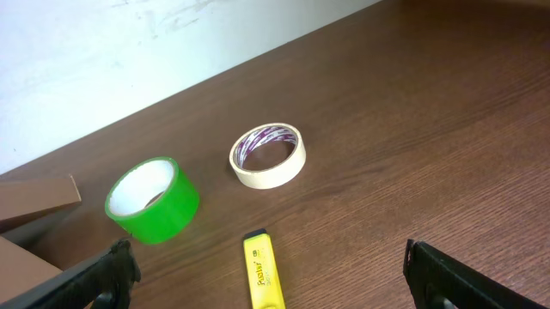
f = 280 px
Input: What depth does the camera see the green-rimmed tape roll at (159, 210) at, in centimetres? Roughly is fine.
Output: 28
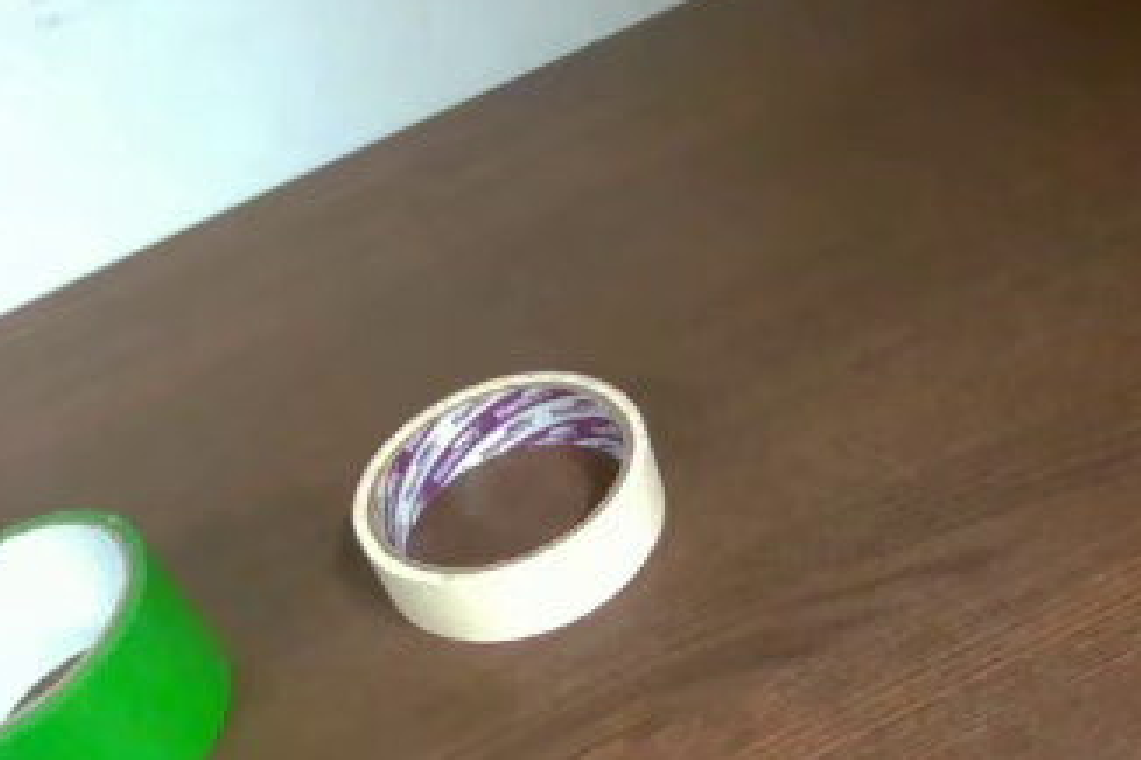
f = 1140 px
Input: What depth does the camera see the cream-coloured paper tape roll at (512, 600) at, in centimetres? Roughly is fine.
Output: 31
